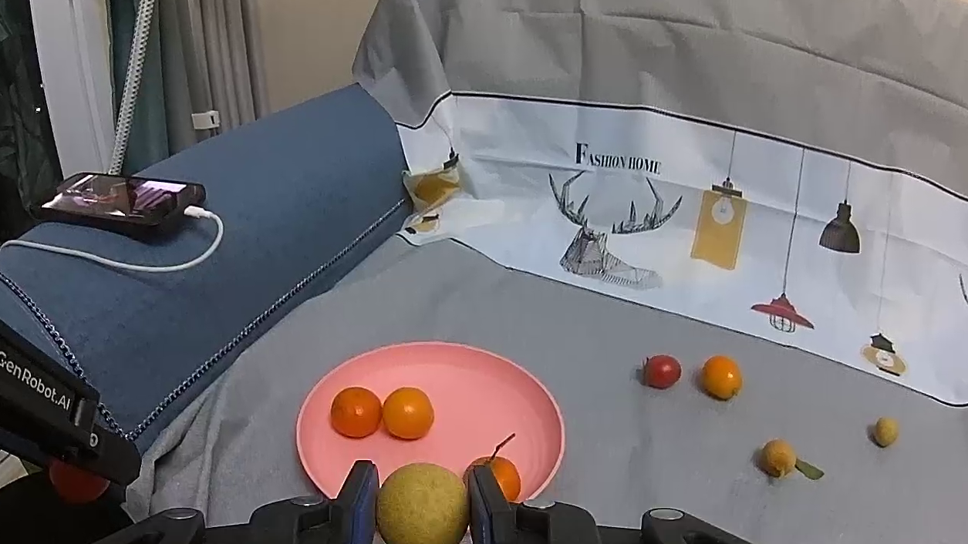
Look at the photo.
* **range to the cherry tomato at [662, 370]:** 488 millimeters
* **depth order the plate vs the round yellow-green fruit at [423, 498] - farther:** the plate
* **the small orange fruit at [354, 408] grip opening:** 40 millimeters
